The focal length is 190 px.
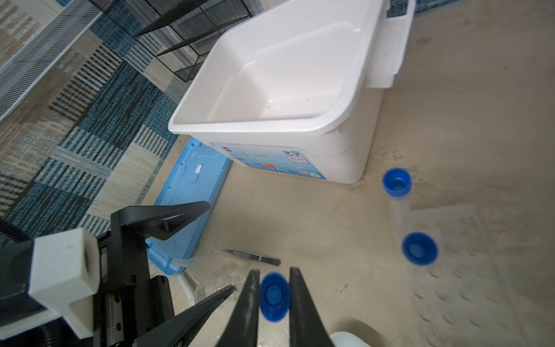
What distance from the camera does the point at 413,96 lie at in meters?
0.313

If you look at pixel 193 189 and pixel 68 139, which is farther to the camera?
pixel 68 139

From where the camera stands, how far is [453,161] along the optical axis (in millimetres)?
248

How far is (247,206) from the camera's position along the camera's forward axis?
40.0 cm

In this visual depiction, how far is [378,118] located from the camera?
329 millimetres

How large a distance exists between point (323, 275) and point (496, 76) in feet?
1.134

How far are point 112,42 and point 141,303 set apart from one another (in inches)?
30.88

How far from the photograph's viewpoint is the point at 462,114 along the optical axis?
0.265 metres

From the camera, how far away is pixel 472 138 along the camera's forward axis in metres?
0.248

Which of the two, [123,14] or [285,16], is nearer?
[285,16]

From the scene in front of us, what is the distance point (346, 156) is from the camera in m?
0.229

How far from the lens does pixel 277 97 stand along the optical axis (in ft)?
1.588

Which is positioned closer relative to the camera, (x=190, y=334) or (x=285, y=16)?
(x=190, y=334)

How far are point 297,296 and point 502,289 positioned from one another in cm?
24.2

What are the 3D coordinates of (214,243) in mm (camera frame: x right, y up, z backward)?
(-126, -141, -406)

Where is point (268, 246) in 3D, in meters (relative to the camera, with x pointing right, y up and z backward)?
(-0.010, -0.122, -0.335)

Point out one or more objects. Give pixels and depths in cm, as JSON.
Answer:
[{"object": "blue-capped test tube", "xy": [274, 295], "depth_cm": 8.4}]

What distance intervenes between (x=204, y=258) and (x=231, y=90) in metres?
0.337
